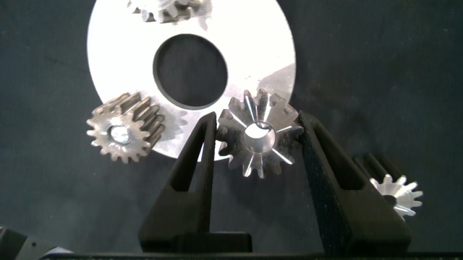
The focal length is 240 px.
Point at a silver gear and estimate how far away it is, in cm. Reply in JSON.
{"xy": [124, 122], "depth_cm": 13.8}
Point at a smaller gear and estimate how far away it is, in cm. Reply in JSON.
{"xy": [398, 192], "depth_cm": 15.6}
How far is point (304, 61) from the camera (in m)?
0.151
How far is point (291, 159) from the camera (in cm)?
11.1
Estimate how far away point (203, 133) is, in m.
0.107
